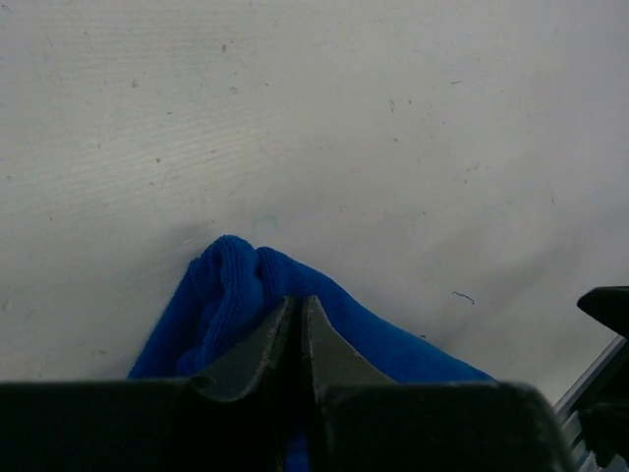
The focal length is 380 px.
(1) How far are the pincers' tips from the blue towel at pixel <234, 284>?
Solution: roughly 0.026 m
